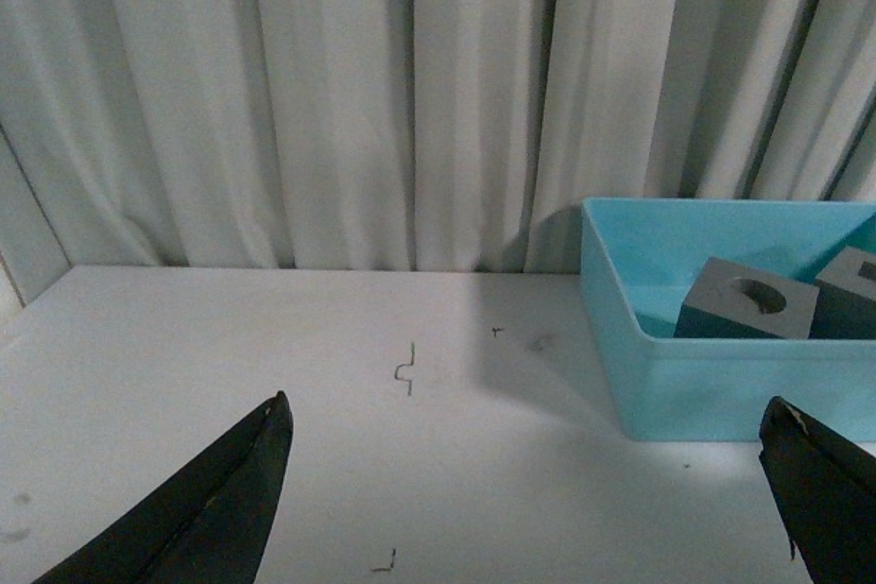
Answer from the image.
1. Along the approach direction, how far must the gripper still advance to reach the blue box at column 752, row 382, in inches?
That'd be 8.9in.
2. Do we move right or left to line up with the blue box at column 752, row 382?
From what I can see, right.
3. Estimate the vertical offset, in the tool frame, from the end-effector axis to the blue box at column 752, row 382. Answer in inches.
It's 7.3in down.
